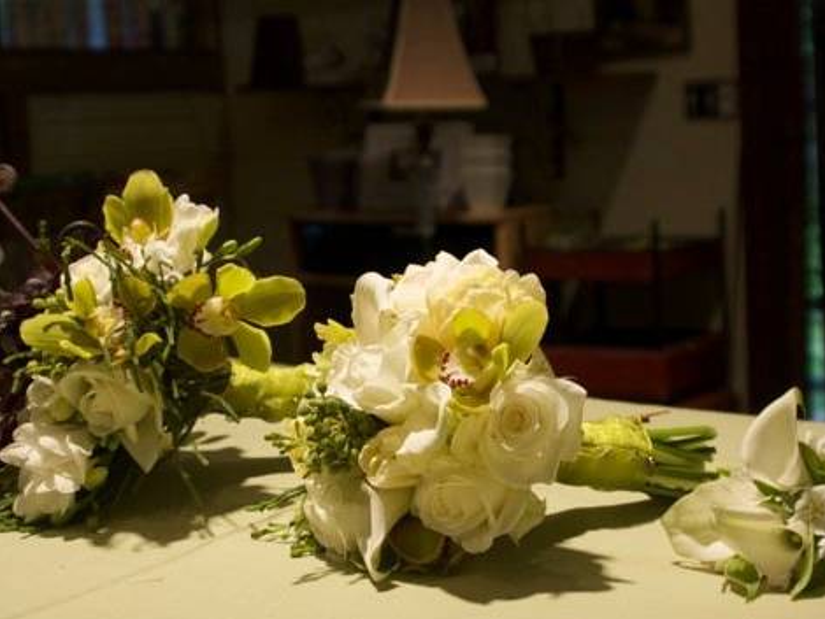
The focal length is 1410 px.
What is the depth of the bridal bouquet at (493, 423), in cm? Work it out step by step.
Edges: (294, 550), (713, 432)
Actual size ≈ 32.8 cm
Size in pixels = sqrt((713 - 294)^2 + (550 - 432)^2) = 435 px
Depth = focal length * actual size / size in pixels = 1410 * 32.8 / 435 = 106.3 cm
